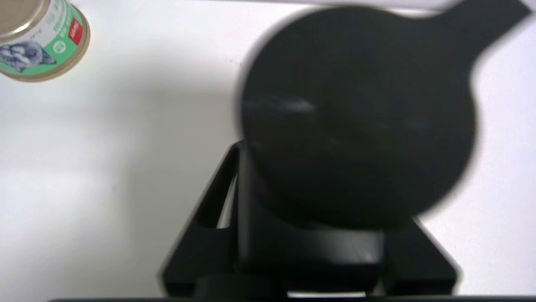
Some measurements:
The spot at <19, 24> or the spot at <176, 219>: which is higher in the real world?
spot at <19, 24>
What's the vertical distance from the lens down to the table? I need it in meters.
0.178
